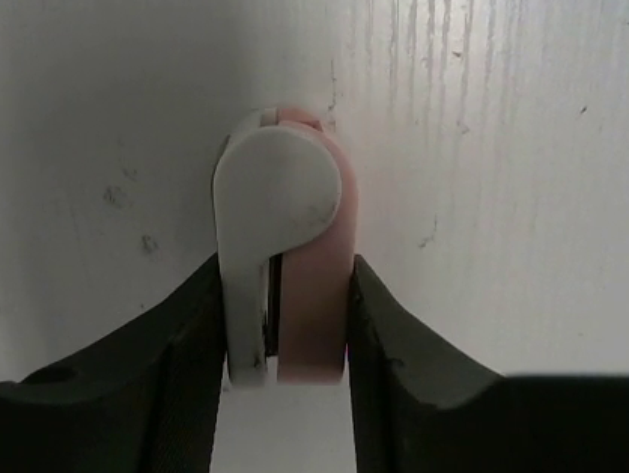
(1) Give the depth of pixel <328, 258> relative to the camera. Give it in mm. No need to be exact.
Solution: 125 millimetres.
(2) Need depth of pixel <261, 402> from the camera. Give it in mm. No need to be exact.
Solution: 177 millimetres.
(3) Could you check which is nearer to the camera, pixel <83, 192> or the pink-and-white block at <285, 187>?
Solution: The pink-and-white block at <285, 187>.
